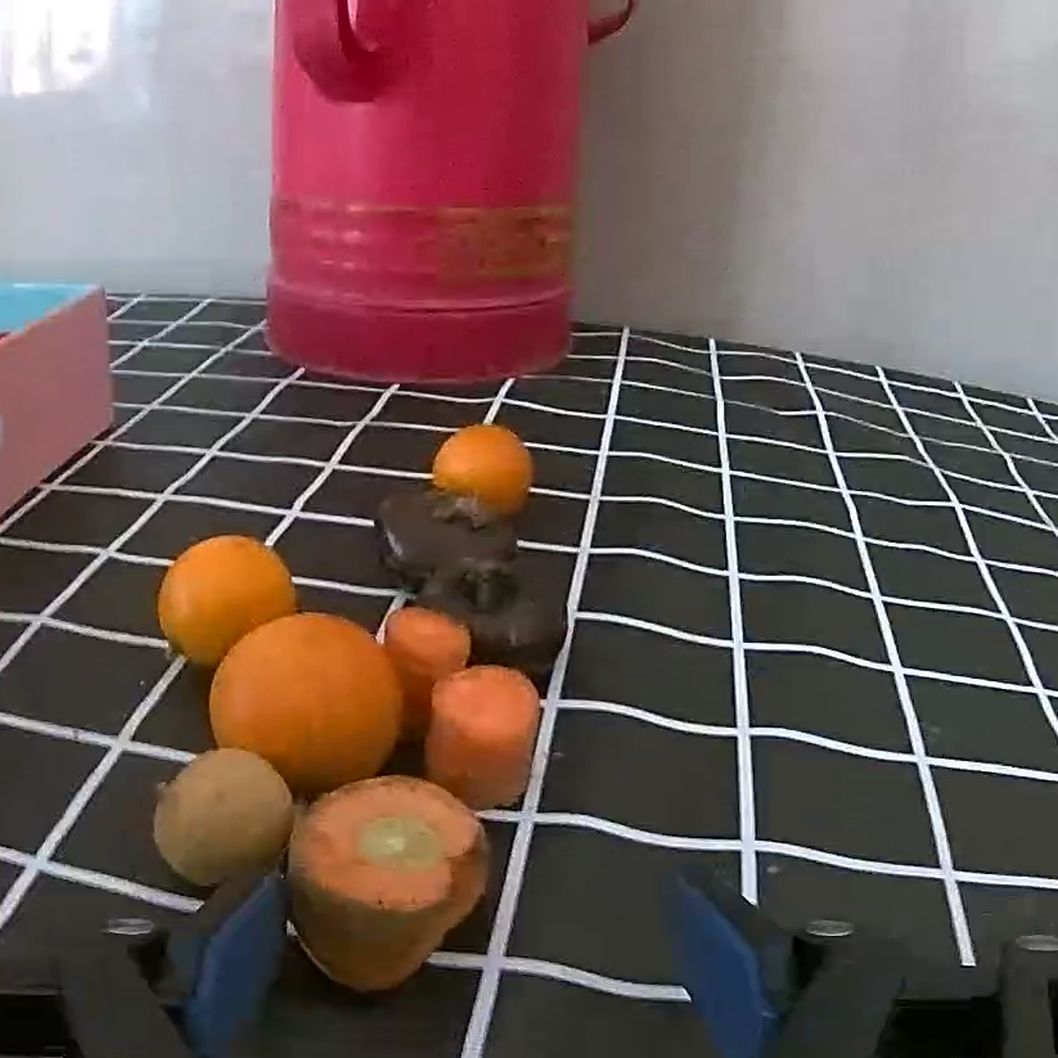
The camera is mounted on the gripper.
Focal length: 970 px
Prompt: Which way, left or right, should the view swing so the shot moves off the kiwi and onto the tall red thermos?
Response: Right.

Prompt: Suppose someone pokes the kiwi so it slides left in the picture; does it go toward the centre or away from the centre of the frame?
Response: Away from the centre.

Prompt: If the tall red thermos were moved to exactly where the kiwi is, would it look bigger in the photo?
Response: Yes.

Prompt: Which is nearer to bumping into the top border of the picture: the cut carrot chunk or the small orange seen at [485, 468]?
Response: The small orange.

